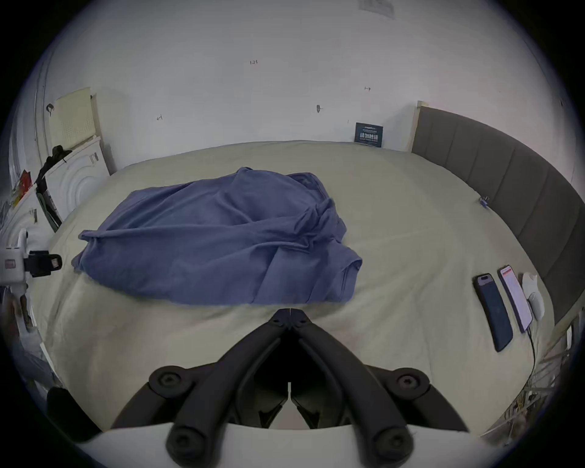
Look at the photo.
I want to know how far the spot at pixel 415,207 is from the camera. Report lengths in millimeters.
approximately 336 millimeters

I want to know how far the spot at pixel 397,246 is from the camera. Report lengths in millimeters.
approximately 253 millimeters

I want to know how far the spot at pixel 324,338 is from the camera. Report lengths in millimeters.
approximately 70 millimeters

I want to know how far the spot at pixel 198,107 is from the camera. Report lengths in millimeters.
approximately 714 millimeters

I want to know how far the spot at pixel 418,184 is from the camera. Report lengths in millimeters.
approximately 428 millimeters

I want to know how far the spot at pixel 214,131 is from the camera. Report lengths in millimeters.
approximately 821 millimeters

